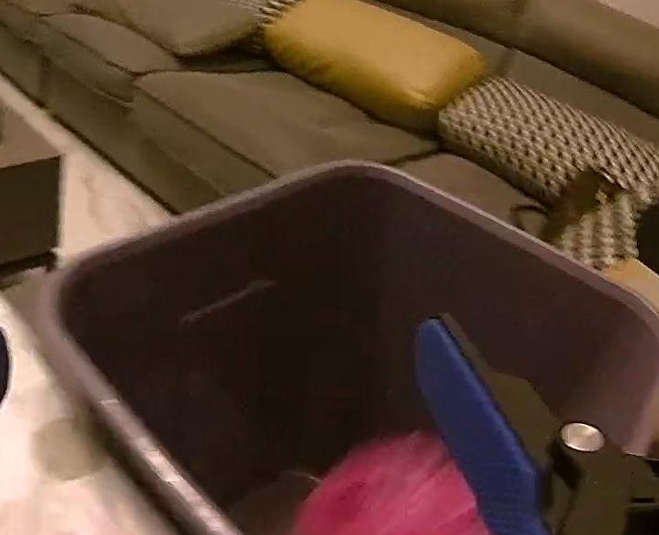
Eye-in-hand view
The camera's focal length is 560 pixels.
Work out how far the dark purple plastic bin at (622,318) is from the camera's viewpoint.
Approximately 0.27 m.
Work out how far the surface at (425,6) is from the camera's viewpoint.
Approximately 1.63 m.
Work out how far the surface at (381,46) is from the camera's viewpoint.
Approximately 1.47 m.
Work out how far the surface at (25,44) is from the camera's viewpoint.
Approximately 1.69 m.
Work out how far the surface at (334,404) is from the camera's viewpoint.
Approximately 0.42 m.
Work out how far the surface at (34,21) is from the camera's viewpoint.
Approximately 1.62 m.
